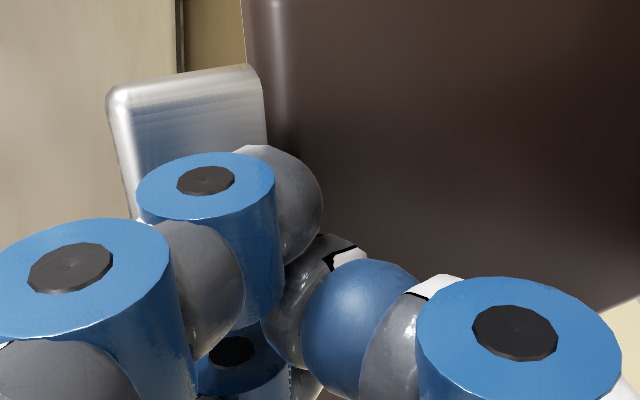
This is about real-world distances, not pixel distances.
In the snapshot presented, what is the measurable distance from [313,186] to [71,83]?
0.627ft

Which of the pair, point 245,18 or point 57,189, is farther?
point 57,189

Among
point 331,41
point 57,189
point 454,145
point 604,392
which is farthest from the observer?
point 57,189

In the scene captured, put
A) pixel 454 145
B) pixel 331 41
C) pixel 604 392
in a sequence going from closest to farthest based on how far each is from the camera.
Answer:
pixel 604 392, pixel 331 41, pixel 454 145

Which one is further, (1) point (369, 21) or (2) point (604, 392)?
(1) point (369, 21)

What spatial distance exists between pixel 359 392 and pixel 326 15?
0.06 metres

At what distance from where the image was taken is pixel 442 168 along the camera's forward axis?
0.13 meters

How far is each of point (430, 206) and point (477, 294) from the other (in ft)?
0.15

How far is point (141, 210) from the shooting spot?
0.08 metres

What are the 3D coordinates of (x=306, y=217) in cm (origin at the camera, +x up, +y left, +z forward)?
(-0.3, 0.2, 9.3)

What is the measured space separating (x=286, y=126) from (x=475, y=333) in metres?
0.05

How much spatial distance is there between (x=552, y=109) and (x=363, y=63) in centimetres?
5.3

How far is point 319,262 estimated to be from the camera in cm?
9.6

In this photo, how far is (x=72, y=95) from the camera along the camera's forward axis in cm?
24.7

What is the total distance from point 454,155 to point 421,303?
52mm

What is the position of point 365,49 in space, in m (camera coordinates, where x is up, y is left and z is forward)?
(0.028, -0.008, 0.105)

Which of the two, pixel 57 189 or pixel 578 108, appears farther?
pixel 57 189

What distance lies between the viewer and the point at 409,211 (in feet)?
0.42

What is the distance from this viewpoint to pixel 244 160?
0.303ft

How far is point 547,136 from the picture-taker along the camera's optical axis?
0.14 m

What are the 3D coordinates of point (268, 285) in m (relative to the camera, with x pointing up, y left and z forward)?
(-0.013, 0.008, 0.089)

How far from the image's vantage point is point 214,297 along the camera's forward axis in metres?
0.07

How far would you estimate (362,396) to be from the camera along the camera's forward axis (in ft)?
0.27
